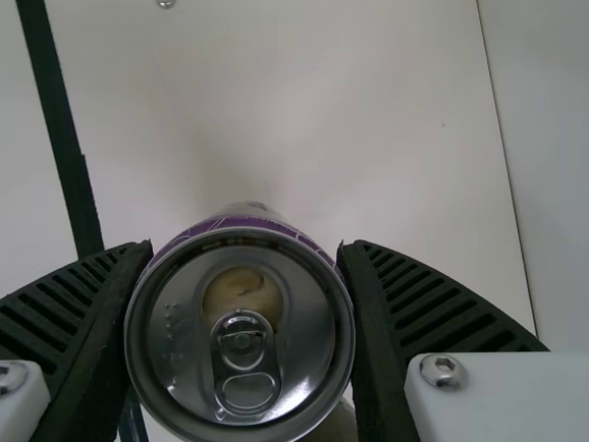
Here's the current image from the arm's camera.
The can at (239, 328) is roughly 5.5 centimeters across.
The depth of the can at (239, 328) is 9.1 centimeters.
